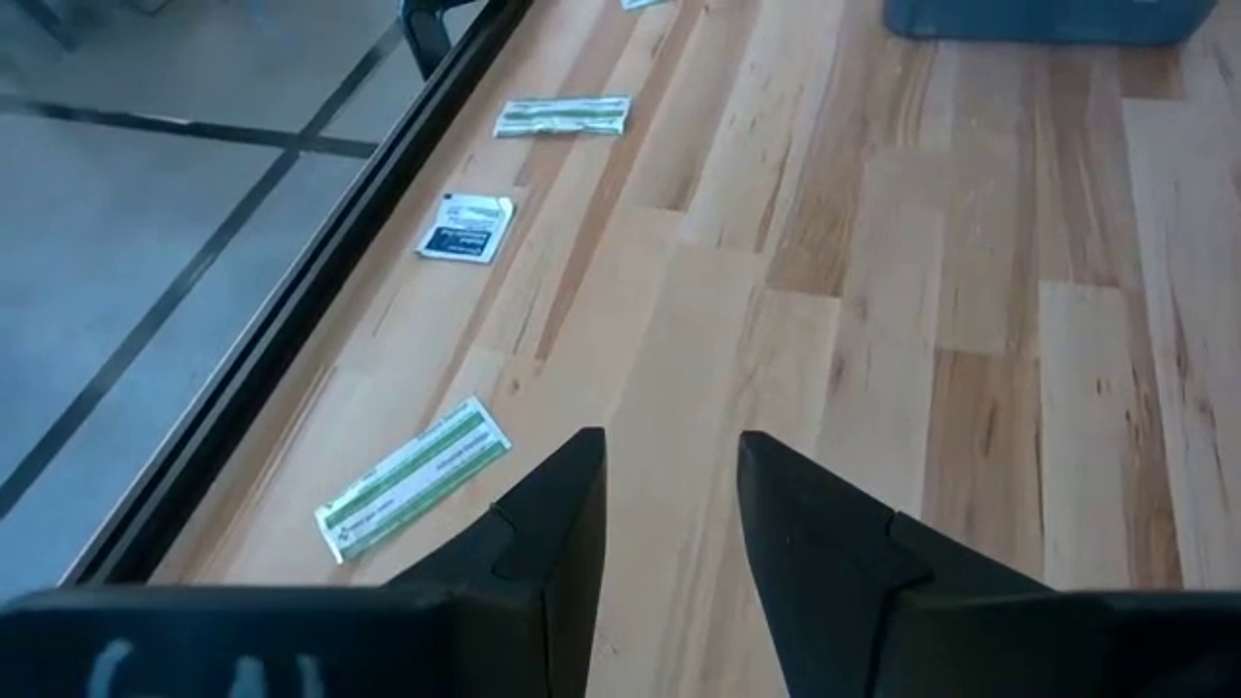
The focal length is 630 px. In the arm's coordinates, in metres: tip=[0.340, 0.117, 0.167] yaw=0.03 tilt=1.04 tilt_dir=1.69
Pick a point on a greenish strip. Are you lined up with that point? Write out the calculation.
Greenish strip: pixel (377, 487)
Where the gripper would land if lowered vertically: (719, 676)
Gap right in the picture ≈ -0.153 m
Gap up in the picture ≈ 0.085 m
Picture right, in the arm's axes = (cos(yaw), sin(yaw)) = (cos(0.03), sin(0.03)) = (1.000, 0.030)
Picture up, in the arm's axes = (-sin(yaw), cos(yaw)) = (-0.030, 1.000)
Move = gap right * picture right + gap up * picture up = -0.153 * (1.000, 0.030) + 0.085 * (-0.030, 1.000) = (-0.156, 0.080) m
New position = tip + move = (0.340, 0.117) + (-0.156, 0.080) = (0.184, 0.197) m
Distance to move = sqrt((-0.156)^2 + 0.080^2) = 0.175 m
Lined up (within 0.02 m)? 0.175 >= 0.02, so no
